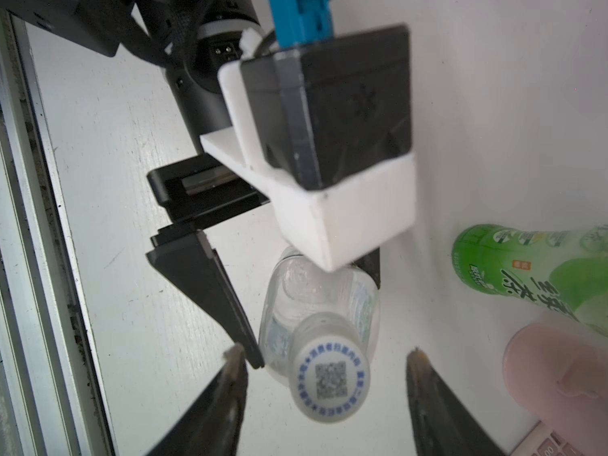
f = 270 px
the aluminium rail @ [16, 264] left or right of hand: left
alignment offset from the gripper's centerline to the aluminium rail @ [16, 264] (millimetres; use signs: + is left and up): [308, -77]
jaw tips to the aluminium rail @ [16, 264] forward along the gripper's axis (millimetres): 155
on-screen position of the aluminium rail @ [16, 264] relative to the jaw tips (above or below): above
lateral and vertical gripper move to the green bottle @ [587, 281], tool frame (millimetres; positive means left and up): [-158, -20]
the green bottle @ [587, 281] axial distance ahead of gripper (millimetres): 67
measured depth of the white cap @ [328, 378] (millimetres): 95
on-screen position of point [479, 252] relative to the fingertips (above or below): above
